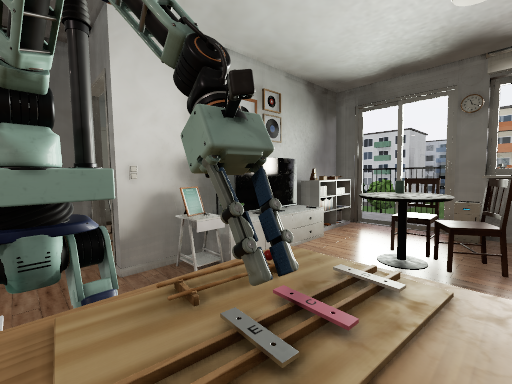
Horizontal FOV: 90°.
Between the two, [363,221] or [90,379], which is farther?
[363,221]

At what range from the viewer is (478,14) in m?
2.684

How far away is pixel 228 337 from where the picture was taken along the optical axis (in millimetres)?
266

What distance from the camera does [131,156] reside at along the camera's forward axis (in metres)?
2.565

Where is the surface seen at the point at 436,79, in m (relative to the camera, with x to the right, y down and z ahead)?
(2.847, -1.774, 4.002)

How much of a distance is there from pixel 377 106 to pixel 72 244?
205.19 inches

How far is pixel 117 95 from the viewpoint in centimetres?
245.5

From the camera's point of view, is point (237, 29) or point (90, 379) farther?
point (237, 29)

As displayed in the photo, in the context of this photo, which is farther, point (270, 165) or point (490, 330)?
point (270, 165)

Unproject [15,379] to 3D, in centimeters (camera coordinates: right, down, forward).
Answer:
(-22.5, 17.6, 23.8)

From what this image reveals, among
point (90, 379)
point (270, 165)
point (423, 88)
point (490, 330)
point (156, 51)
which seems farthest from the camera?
point (423, 88)

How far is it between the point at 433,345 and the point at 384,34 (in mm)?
3705

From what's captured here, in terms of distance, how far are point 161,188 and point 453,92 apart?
14.635 ft

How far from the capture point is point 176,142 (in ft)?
9.476

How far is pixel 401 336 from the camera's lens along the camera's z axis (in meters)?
0.279

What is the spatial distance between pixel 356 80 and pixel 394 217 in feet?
8.802

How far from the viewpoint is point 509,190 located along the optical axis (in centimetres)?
233.5

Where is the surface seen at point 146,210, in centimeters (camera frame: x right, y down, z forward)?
(-116.0, 19.6, 268.9)

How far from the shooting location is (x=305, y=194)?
4.437 meters

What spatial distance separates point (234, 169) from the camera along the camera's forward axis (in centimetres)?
31.9

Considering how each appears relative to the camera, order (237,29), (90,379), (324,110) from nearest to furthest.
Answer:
(90,379), (237,29), (324,110)

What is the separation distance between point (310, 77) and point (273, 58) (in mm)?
1016

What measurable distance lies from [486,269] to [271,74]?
3597mm
